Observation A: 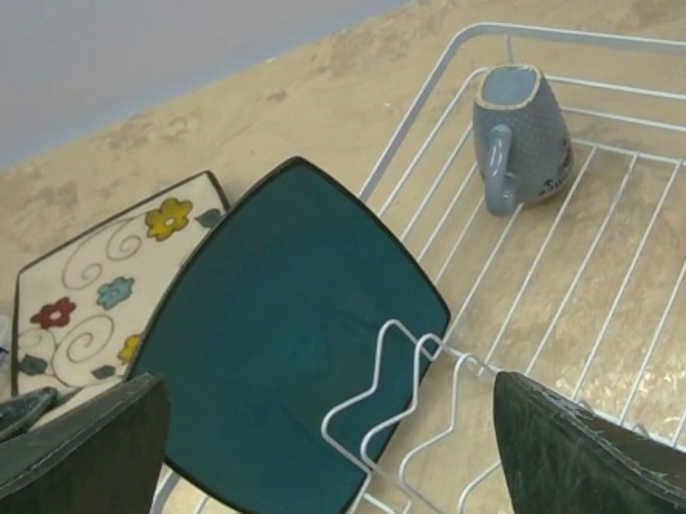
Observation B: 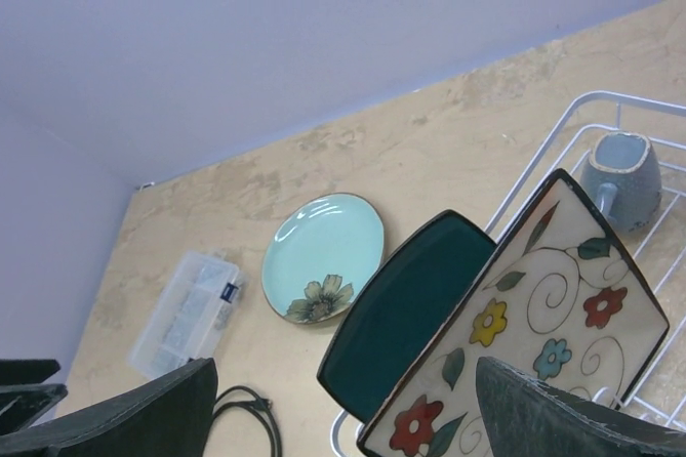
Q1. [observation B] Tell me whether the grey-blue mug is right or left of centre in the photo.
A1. right

